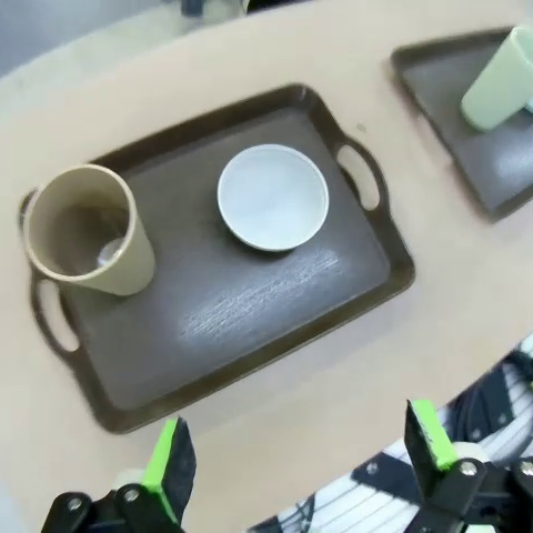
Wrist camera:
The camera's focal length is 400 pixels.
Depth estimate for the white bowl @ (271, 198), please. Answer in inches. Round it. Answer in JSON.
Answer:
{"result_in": 17}
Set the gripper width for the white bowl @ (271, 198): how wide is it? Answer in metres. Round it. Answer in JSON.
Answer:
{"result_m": 0.12}
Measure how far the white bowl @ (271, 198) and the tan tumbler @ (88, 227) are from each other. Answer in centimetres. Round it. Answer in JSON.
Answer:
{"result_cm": 20}
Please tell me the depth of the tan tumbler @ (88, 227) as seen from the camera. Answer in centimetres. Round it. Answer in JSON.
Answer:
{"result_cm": 37}
